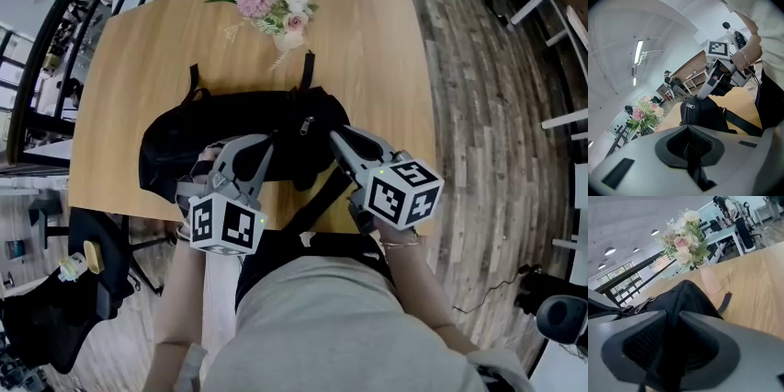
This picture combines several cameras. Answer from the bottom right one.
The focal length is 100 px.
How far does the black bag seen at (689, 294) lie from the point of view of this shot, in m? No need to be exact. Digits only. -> 0.14
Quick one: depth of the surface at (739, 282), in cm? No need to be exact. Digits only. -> 40
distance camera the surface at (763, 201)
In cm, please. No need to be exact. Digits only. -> 279
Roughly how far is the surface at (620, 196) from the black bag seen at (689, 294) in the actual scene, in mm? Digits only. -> 4422
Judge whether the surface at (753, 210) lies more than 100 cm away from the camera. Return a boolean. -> true
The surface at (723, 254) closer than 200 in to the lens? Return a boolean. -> true
